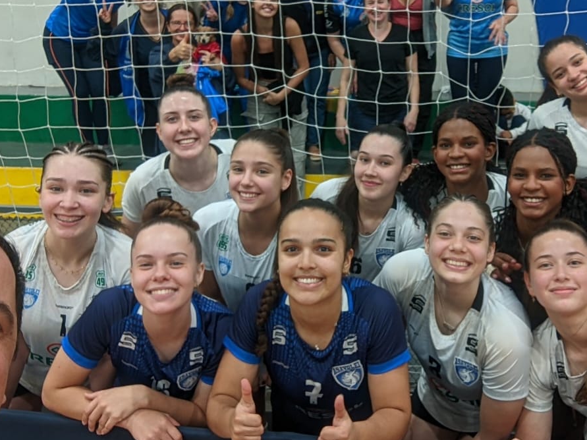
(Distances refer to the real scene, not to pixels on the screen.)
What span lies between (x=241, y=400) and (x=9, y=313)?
0.89 metres

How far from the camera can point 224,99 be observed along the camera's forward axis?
14.8 feet

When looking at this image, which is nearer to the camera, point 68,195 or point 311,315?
point 311,315

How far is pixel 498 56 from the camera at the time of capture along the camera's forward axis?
14.5ft

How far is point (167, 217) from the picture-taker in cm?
228

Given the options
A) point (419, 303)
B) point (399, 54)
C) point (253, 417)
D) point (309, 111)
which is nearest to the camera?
point (253, 417)

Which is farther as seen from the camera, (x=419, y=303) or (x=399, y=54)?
(x=399, y=54)

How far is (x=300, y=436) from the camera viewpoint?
1985 millimetres

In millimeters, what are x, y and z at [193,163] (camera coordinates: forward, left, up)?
(2954, 423, 241)

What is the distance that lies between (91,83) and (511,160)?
3641 mm

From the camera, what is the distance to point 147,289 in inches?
82.7

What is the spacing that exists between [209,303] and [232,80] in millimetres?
2769

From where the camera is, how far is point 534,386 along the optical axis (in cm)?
200

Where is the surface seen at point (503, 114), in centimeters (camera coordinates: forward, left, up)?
(424, -133, 67)

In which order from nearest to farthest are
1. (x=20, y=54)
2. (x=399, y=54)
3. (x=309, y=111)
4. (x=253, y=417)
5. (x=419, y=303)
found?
(x=253, y=417), (x=419, y=303), (x=399, y=54), (x=309, y=111), (x=20, y=54)

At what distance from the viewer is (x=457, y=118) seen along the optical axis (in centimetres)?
267

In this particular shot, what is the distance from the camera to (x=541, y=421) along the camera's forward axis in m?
2.02

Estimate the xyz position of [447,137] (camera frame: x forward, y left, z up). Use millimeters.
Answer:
(2676, -610, 328)

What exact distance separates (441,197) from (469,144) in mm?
251

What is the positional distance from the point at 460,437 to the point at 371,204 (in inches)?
35.7

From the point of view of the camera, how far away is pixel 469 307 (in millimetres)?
2087

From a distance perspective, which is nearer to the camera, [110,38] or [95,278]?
[95,278]

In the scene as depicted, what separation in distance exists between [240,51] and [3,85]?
3.66m
